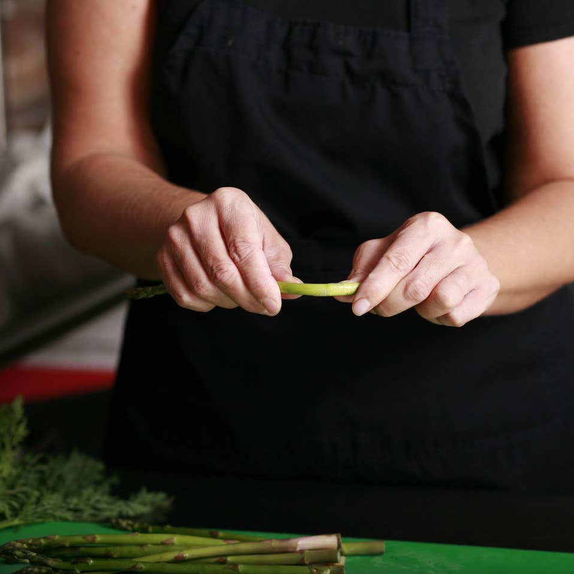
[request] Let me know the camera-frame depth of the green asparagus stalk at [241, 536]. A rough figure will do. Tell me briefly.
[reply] About 939 millimeters from the camera.
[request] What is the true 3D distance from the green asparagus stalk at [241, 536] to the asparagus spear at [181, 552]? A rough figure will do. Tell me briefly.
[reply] Roughly 50 millimeters.
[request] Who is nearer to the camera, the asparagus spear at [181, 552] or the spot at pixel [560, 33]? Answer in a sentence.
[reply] Pretty sure it's the asparagus spear at [181, 552].
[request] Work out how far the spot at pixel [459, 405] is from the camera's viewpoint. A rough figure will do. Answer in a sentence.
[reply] I'd say 1101 millimeters.
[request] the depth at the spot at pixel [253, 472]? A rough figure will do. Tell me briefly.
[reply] 1101 millimeters from the camera.
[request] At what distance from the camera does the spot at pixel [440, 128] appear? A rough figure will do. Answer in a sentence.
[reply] The depth is 1085 millimeters.
